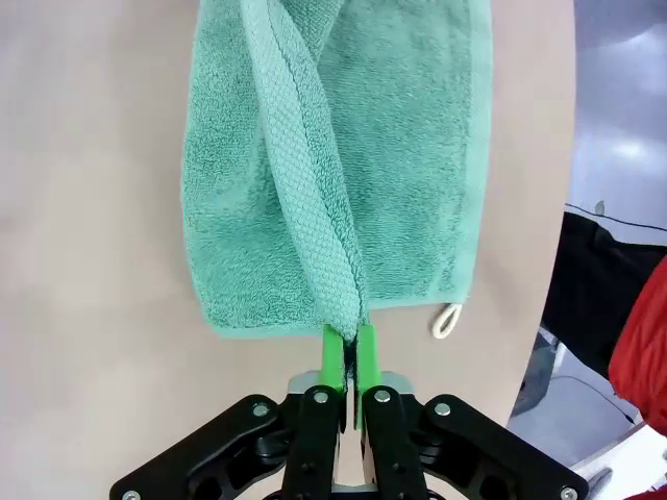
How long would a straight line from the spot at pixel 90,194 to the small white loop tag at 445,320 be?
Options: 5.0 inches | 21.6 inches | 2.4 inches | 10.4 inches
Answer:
10.4 inches
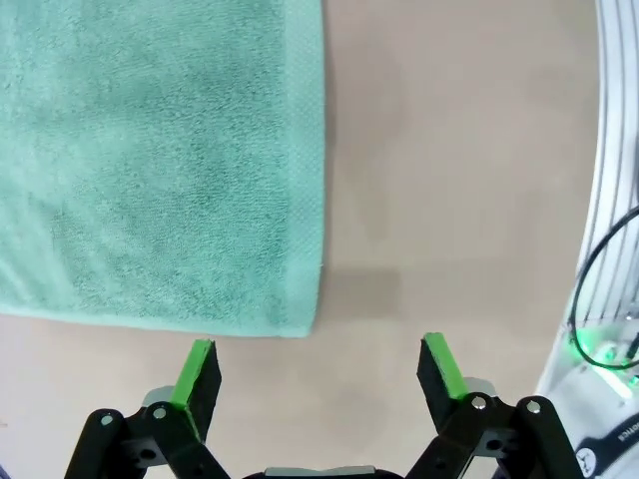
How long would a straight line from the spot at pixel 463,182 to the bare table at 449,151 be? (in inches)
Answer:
0.7 inches
